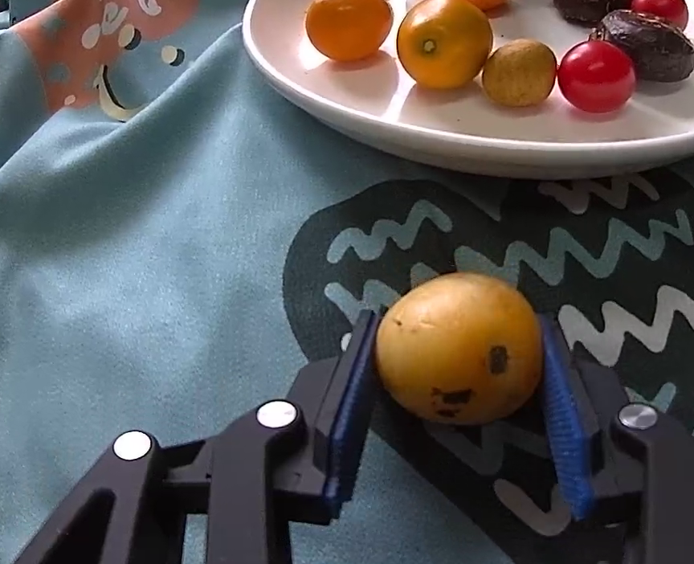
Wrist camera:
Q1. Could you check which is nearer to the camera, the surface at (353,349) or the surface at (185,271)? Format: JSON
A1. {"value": "surface at (353,349)"}

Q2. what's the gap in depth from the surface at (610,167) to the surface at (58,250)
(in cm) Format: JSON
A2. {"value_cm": 5.2}

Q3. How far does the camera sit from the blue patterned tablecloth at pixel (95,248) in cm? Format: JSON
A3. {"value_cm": 17.5}

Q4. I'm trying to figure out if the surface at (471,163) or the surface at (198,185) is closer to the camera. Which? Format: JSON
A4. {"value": "surface at (471,163)"}

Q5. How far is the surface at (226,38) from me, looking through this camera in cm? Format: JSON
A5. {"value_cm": 22.1}

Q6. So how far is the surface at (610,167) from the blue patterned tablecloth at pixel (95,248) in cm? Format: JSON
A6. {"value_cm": 18.2}

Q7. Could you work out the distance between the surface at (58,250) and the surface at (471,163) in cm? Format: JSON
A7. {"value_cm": 16.0}

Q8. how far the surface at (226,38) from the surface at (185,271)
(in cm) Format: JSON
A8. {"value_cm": 13.0}

